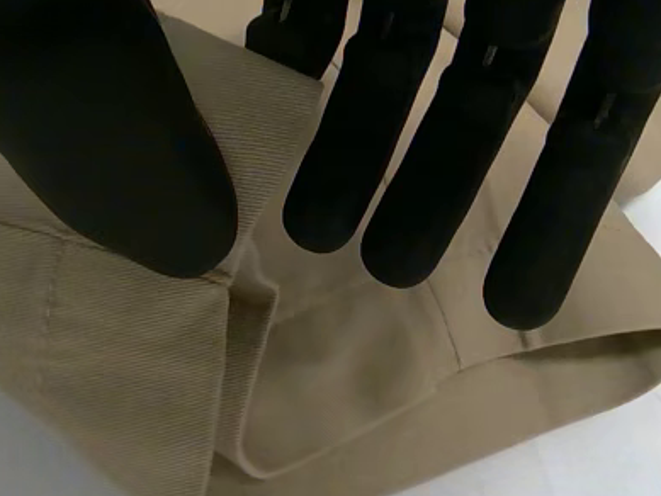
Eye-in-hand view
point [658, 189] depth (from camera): 29.9 cm
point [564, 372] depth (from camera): 21.3 cm
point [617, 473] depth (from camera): 21.1 cm
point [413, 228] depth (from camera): 13.1 cm
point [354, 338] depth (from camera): 17.8 cm
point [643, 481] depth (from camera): 21.6 cm
